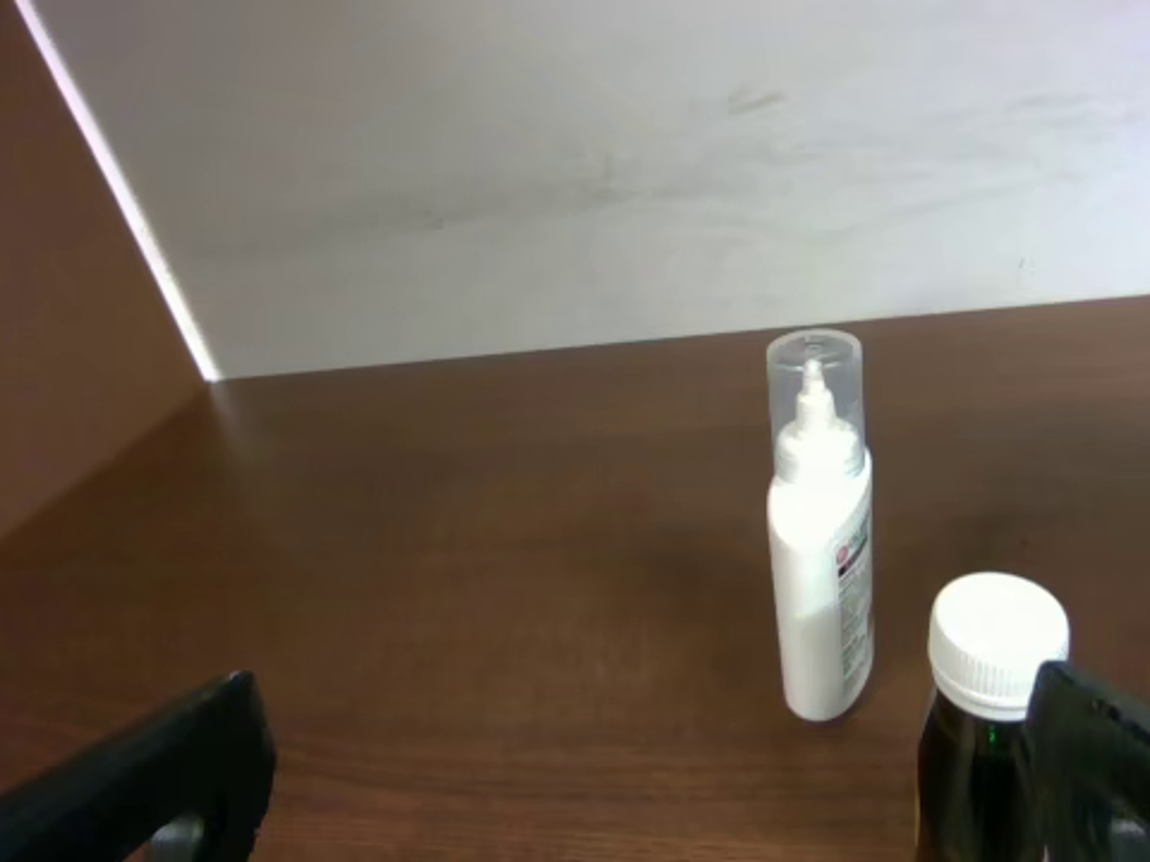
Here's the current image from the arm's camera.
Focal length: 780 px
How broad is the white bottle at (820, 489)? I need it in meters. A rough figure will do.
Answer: 0.03 m.
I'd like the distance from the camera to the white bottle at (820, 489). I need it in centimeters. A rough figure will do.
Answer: 25 cm.
